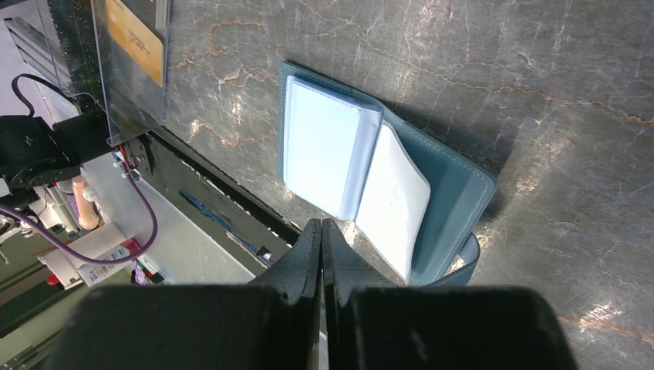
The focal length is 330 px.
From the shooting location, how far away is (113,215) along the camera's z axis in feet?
2.70

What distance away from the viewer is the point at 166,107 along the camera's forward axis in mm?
370

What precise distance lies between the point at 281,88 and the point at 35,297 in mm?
6768

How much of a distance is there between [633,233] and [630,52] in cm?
8.1

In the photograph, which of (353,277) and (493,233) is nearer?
(353,277)

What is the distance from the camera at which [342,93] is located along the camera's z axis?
8.18 inches

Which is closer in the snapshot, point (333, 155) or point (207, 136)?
point (333, 155)

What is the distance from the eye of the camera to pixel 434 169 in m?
0.17

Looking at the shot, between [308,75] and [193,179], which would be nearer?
[308,75]

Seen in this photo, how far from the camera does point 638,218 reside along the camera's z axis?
147 mm

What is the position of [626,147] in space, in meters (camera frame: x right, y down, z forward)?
(0.125, -0.016, 0.137)

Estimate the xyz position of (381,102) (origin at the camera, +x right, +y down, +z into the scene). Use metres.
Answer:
(0.033, -0.050, 0.198)

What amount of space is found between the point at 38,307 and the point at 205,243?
20.891 feet

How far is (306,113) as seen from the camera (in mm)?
221

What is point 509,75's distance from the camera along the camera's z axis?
150 millimetres

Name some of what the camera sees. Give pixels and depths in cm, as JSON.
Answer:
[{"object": "whitish card-sized leaf", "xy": [395, 202], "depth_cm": 20.3}]

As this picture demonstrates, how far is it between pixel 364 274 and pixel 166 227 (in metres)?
0.59

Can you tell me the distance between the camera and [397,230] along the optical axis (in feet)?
0.69
